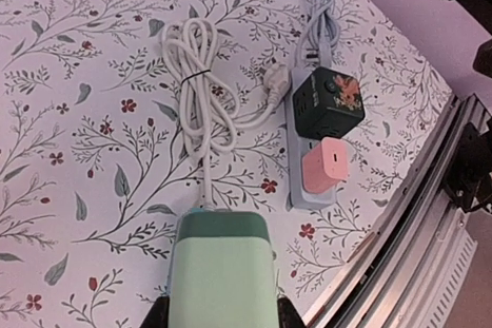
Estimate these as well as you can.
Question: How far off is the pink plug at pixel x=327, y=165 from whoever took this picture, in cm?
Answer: 31.9

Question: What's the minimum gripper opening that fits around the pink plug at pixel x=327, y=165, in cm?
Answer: 4.6

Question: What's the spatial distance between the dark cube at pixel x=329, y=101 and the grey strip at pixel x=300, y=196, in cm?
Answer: 9.9

